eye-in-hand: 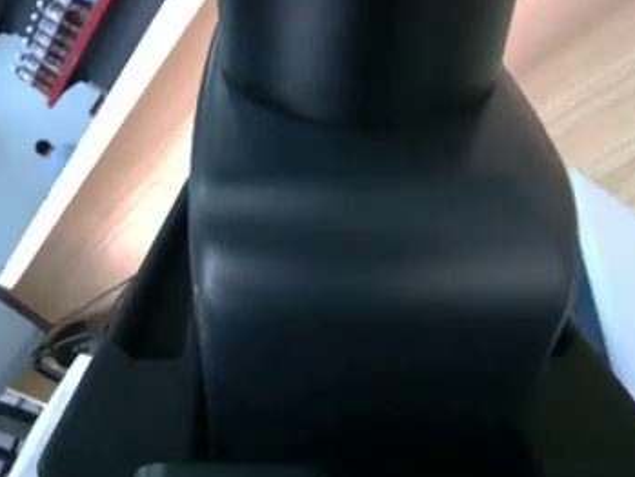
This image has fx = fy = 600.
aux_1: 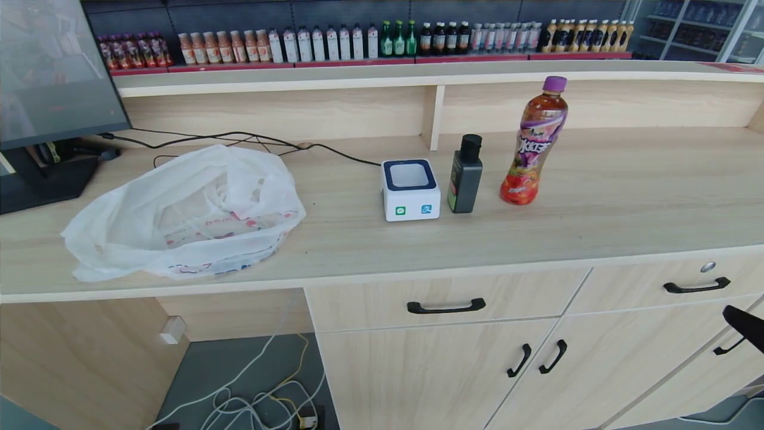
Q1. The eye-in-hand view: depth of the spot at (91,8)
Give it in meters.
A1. 1.977 m.

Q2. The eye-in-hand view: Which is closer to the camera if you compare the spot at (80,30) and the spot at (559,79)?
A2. The spot at (559,79).

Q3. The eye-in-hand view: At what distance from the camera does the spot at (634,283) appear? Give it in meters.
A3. 0.140 m.

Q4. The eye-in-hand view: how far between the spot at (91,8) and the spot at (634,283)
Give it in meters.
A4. 2.188 m.

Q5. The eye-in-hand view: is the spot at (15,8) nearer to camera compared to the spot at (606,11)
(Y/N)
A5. N.

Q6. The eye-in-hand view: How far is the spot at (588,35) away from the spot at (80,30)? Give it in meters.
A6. 2.121 m.

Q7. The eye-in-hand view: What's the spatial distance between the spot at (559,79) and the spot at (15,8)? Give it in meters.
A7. 2.312 m.

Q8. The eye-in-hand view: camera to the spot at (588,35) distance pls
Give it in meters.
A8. 0.283 m.

